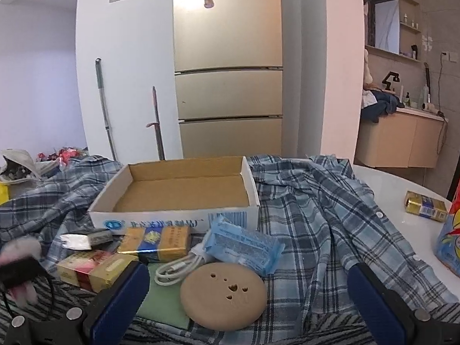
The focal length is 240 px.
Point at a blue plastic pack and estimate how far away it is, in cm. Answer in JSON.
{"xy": [229, 243], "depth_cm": 24.0}
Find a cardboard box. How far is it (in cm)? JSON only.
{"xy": [180, 192], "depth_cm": 41.3}
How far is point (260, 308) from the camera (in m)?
0.192
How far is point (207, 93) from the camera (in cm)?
106.8
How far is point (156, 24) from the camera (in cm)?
124.1
